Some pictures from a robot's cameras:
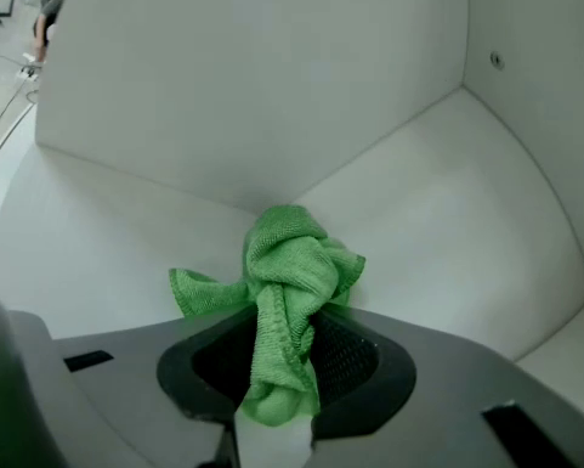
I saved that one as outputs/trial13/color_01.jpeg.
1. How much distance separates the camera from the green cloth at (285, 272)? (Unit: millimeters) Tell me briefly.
96 mm from the camera.
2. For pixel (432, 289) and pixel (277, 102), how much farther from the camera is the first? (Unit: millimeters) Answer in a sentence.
Depth difference is 36 mm.
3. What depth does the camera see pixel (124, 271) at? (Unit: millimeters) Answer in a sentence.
The camera is 85 mm from pixel (124, 271).
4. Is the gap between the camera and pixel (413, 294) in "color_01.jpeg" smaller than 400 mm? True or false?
true
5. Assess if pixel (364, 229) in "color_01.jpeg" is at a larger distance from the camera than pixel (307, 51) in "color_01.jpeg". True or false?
true
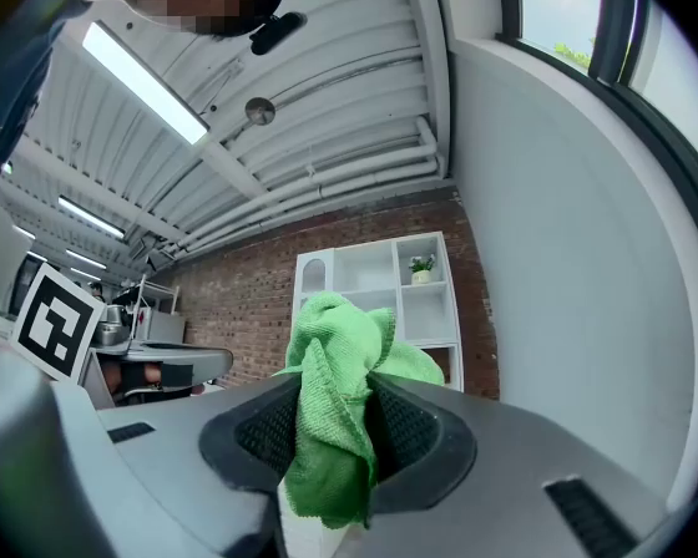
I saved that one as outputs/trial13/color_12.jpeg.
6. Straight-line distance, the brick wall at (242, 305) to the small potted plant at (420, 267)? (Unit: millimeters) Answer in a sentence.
I get 1777 mm.
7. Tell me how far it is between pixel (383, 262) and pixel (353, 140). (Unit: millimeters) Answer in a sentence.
They're about 1099 mm apart.
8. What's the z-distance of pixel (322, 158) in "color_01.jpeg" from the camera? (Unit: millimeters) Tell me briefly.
Estimated at 171 mm.
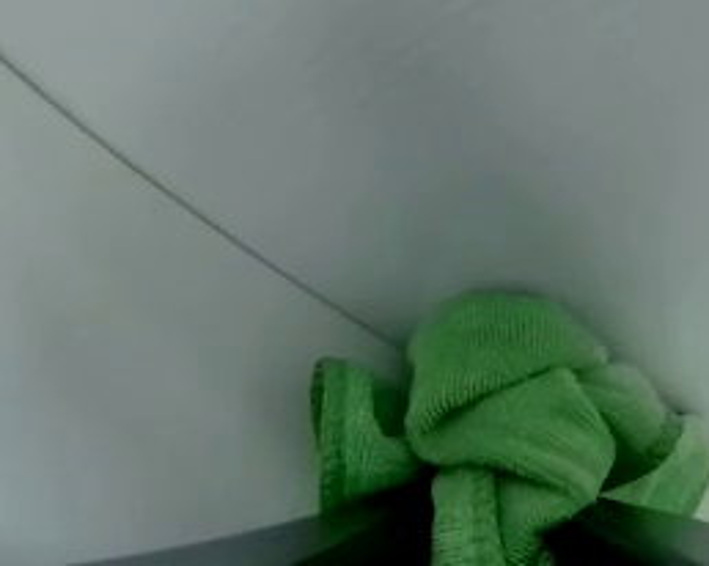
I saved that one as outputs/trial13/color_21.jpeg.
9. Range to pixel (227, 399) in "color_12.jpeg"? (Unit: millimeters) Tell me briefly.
Roughly 59 mm from the viewpoint.
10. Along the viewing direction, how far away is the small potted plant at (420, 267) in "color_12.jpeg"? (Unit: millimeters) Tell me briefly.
Around 1081 mm.
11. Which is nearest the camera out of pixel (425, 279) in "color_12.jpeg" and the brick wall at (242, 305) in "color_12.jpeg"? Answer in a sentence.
Pixel (425, 279) in "color_12.jpeg" is nearer.
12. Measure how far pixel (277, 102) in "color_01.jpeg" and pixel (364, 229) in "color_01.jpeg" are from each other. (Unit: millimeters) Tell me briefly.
Best guess: 139 mm.
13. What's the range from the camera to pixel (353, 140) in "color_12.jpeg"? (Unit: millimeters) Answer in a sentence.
Pixel (353, 140) in "color_12.jpeg" sits about 1425 mm away.
